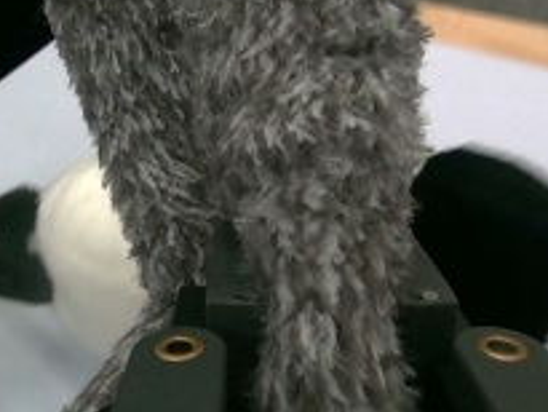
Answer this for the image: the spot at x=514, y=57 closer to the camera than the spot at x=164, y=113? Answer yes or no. No
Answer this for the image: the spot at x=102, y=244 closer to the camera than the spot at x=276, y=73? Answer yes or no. No
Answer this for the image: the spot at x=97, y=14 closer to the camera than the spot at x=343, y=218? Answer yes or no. No
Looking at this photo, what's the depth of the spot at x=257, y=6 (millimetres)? ~84mm
